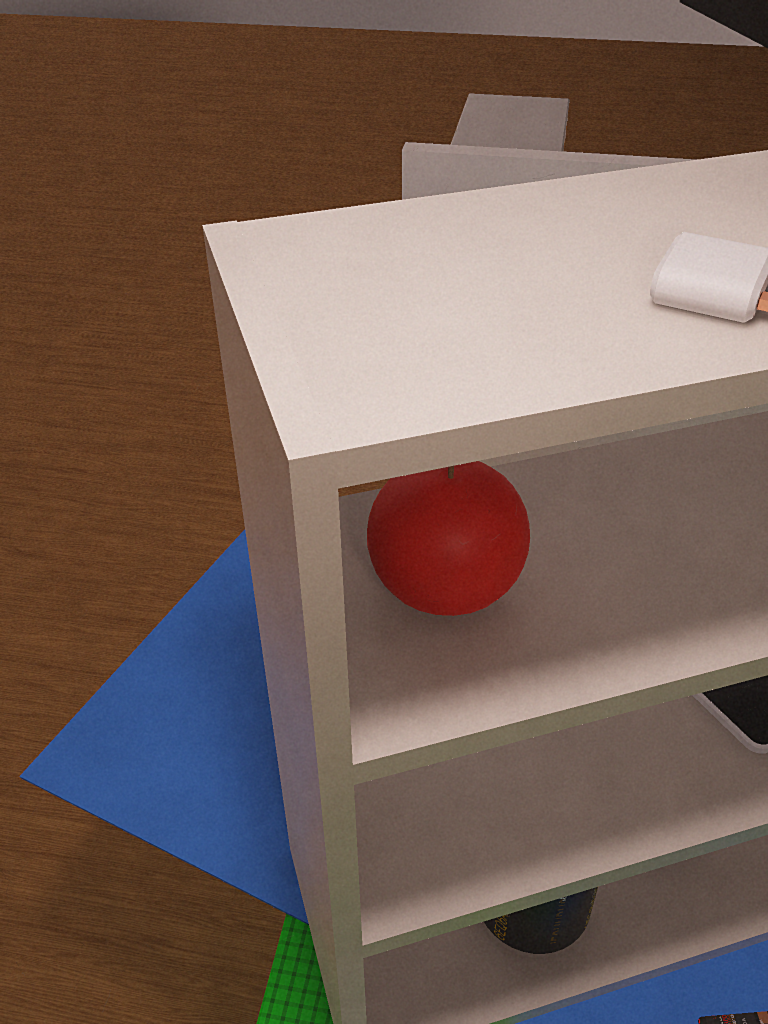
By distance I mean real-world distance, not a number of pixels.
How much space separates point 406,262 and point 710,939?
21.02 inches

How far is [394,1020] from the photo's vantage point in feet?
2.078

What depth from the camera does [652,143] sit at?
3.483m

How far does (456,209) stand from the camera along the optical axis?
0.420 meters

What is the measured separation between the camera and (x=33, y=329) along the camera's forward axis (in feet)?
8.373

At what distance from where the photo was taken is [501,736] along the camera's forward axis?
41.9 cm

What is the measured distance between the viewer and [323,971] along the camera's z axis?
637 millimetres

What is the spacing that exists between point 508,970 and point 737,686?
9.70 inches

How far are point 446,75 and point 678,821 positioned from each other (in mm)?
4048

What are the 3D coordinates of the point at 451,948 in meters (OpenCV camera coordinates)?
(0.046, 0.300, 0.668)

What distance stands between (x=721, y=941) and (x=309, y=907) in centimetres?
28.5

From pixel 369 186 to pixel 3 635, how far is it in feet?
6.783

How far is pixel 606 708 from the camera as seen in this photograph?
16.88 inches

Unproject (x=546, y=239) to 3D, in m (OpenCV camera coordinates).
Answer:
(0.066, -0.111, 0.397)

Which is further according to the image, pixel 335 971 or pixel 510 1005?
pixel 510 1005

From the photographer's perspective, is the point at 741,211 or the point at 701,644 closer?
the point at 741,211

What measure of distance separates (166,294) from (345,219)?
7.857ft

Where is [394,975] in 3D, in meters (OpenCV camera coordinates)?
(0.007, 0.312, 0.655)

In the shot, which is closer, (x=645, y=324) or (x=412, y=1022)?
(x=645, y=324)

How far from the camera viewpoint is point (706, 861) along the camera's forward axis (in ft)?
2.345

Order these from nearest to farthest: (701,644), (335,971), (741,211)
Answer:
(741,211), (701,644), (335,971)

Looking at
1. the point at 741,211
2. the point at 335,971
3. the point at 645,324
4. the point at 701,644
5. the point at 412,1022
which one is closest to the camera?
the point at 645,324

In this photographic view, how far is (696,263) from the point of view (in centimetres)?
34.8
